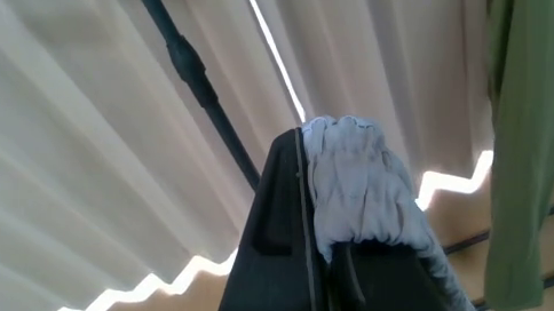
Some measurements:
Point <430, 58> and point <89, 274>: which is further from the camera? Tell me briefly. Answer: Point <89, 274>, it's more distant.
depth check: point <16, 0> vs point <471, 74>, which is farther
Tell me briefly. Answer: Point <471, 74> is further away.
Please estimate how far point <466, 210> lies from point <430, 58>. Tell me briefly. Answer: Best guess: 18.6 inches.
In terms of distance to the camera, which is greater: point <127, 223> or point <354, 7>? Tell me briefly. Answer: Point <127, 223> is the more distant one.
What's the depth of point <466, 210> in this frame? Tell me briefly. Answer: Around 37.7 inches.
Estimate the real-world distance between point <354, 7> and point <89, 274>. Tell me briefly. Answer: My estimate is 32.7 inches.
